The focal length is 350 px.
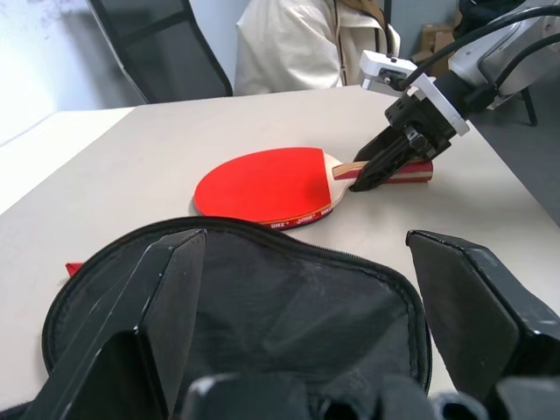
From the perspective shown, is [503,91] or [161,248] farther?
[503,91]

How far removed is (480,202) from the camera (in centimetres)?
32.6

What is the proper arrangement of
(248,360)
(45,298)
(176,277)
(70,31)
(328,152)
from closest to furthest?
(176,277)
(248,360)
(45,298)
(328,152)
(70,31)

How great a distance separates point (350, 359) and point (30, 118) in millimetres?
833

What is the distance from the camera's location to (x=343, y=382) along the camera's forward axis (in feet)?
0.635

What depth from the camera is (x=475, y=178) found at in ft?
1.180

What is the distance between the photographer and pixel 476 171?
0.369 metres

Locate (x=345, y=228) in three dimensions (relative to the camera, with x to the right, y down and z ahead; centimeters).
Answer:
(6.0, 1.6, 31.9)

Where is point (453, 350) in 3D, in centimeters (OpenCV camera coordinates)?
(3.9, 3.1, 7.7)

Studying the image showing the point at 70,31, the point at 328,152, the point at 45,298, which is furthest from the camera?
the point at 70,31

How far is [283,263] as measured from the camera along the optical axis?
27.3cm

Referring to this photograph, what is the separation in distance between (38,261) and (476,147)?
0.491 metres

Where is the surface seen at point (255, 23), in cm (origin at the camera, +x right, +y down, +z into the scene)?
(-6.1, -45.1, 82.1)

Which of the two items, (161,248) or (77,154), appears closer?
(161,248)

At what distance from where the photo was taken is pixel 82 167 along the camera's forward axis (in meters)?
0.507

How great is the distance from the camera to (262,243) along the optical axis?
0.294 m

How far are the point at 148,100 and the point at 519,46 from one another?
33.96 inches

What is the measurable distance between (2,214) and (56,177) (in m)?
0.090

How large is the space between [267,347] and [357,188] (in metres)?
0.201

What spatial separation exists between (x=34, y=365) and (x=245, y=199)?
0.722 feet

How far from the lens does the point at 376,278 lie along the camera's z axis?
0.806 feet

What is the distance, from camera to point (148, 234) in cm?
32.1
